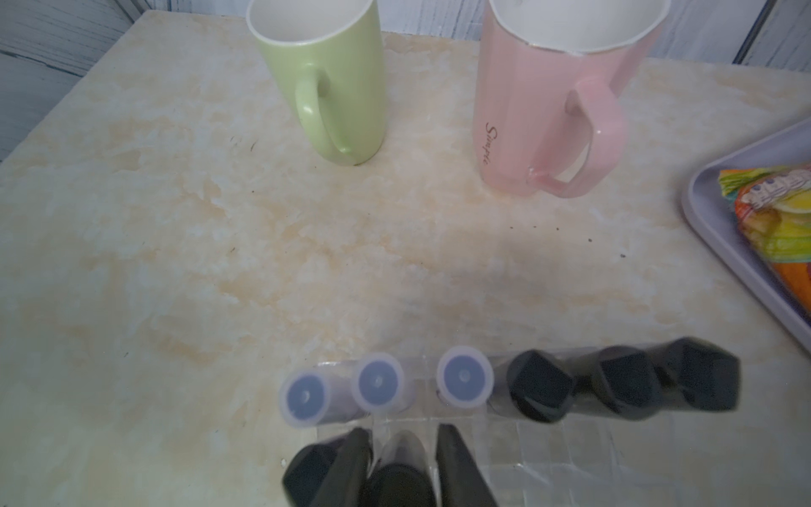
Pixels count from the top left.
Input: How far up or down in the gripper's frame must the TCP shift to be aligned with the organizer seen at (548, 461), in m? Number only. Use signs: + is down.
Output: 0.07
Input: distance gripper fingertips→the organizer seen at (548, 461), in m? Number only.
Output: 0.12
